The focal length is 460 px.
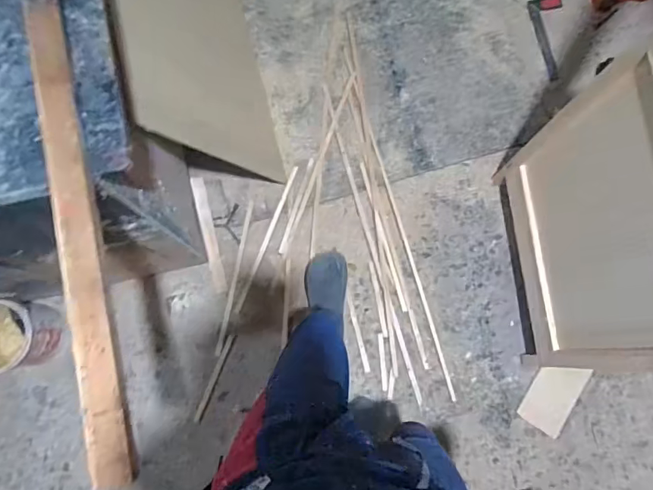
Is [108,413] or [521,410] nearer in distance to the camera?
[108,413]

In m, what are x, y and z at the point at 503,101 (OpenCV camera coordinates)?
(0.596, -0.484, 1.542)

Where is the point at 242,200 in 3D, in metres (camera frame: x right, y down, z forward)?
(-0.259, -0.139, 1.417)

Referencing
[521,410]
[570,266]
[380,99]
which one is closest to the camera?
[570,266]

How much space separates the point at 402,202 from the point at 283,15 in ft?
2.488

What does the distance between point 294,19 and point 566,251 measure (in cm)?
113.2

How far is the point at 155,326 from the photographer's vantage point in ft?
4.419

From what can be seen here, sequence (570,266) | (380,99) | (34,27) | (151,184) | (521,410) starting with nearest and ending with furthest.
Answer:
(34,27), (151,184), (570,266), (521,410), (380,99)

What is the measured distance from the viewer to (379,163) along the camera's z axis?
146.1cm

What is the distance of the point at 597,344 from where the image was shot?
107.8cm

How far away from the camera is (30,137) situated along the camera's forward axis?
0.652 metres

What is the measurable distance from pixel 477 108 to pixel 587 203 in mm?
576

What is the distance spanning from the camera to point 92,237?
59.6 centimetres

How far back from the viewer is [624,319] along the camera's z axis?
1.011m

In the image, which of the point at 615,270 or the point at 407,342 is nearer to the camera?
the point at 615,270

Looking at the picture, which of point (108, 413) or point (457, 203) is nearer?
point (108, 413)

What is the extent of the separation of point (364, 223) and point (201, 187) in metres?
0.505

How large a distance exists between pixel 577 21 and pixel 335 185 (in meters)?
1.051

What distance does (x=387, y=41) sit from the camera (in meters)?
1.573

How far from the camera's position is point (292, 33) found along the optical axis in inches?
60.98

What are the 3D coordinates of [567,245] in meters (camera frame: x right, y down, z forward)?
(0.614, 0.001, 1.165)

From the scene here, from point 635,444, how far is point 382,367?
773 millimetres

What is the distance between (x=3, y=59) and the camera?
2.205 feet
